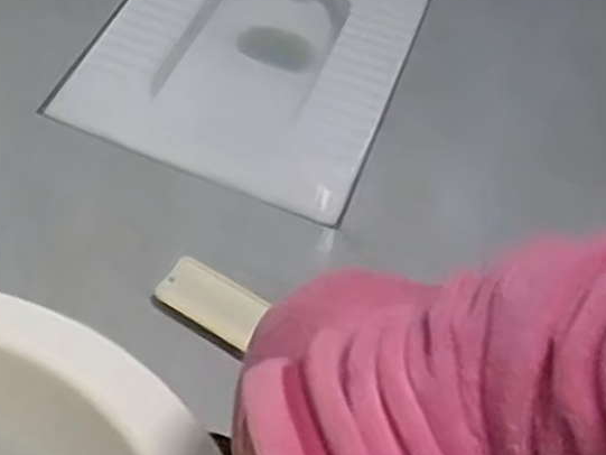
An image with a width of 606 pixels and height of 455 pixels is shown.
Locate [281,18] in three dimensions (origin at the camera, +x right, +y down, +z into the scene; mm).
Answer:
(-36, -354, 1424)

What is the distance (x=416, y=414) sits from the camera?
33.8 cm

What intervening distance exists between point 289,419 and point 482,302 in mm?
89

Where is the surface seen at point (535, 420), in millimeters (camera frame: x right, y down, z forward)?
(77, 64, 308)

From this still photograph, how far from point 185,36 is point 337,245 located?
44.4 centimetres

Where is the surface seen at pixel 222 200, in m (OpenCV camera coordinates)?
(-0.104, -0.036, 1.086)

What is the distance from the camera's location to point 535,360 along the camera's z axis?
1.025 ft

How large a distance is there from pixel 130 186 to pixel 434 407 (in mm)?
819

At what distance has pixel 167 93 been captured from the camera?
1.229 meters

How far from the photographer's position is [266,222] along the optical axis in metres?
1.080

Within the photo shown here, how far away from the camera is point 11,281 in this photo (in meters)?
0.966

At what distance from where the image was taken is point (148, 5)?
1275mm

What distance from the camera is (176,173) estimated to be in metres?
1.106

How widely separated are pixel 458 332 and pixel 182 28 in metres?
1.043

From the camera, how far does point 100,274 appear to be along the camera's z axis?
975mm

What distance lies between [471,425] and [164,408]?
40.4cm

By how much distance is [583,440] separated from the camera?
29.2cm
